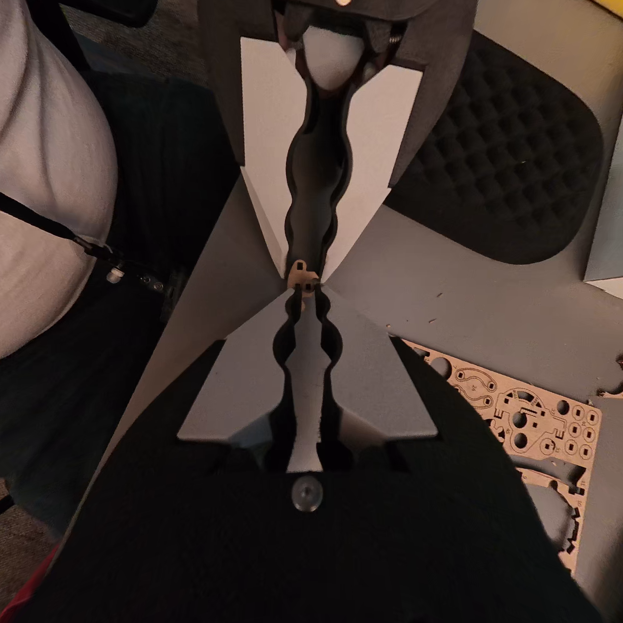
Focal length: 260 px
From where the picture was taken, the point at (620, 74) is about 205 mm away.
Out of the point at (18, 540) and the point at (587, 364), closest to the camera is the point at (587, 364).
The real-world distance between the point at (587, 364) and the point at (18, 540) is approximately 1308 mm.
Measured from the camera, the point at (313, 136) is 170 mm away.
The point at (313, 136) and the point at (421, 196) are 80 mm apart.
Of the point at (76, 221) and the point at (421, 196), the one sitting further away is the point at (76, 221).
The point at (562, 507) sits 180 mm from the camera.
